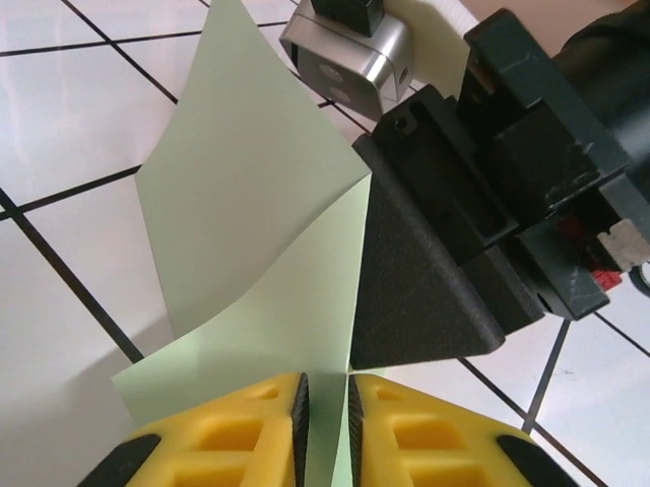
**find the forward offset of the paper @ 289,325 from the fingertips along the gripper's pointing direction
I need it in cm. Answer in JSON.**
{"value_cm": 1.4}

